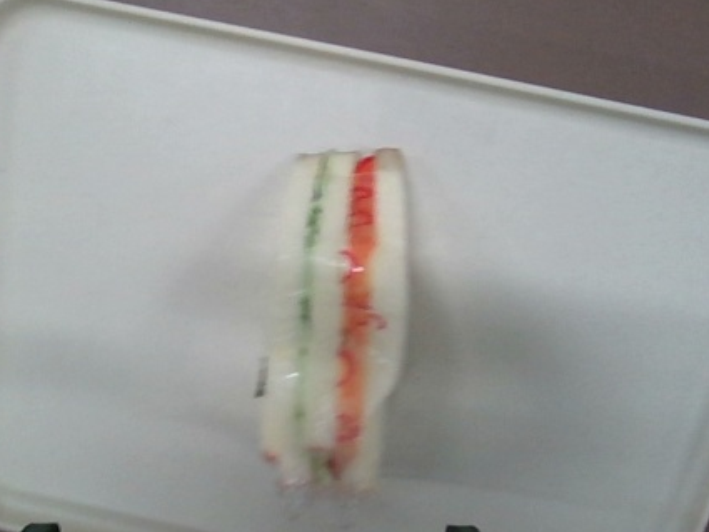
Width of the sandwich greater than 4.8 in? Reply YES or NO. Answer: NO.
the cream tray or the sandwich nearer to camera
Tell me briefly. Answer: Going with the sandwich.
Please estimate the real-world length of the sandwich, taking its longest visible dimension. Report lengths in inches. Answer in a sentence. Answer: I make the sandwich about 5.3 in.
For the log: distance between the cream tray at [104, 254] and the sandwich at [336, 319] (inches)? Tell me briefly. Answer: Around 5.2 in.
